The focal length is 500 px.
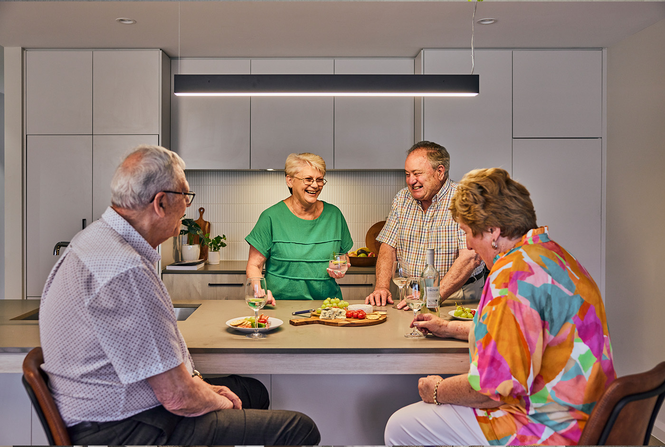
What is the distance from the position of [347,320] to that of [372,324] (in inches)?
3.9

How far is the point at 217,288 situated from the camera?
3.88 meters

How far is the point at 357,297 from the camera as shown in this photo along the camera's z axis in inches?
154

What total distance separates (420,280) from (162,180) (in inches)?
39.3

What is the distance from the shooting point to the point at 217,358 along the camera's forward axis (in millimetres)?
1693

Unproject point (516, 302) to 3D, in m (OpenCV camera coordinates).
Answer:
(0.49, 0.21, 1.31)

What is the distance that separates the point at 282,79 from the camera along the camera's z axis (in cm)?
208

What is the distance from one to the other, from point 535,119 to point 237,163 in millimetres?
2342

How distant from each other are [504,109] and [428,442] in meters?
2.90

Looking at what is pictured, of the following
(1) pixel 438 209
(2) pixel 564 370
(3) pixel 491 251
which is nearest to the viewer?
(2) pixel 564 370

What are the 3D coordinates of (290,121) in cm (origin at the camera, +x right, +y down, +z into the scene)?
(-33, -81, 397)

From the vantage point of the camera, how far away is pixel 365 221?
4.40 meters

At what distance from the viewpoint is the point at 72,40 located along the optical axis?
357cm

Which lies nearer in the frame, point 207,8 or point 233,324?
point 233,324

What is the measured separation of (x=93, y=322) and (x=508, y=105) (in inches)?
133

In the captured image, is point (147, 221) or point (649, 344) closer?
point (147, 221)

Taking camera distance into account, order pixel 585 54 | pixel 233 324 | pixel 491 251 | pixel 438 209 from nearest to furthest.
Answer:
pixel 491 251 → pixel 233 324 → pixel 438 209 → pixel 585 54

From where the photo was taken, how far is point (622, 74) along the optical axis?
3.57 meters

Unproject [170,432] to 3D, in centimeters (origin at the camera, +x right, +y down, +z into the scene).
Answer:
(-47, 60, 143)

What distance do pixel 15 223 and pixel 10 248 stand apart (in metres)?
0.19

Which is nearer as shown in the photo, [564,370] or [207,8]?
[564,370]

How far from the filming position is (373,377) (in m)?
2.08

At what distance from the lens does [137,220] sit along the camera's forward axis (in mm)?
1446
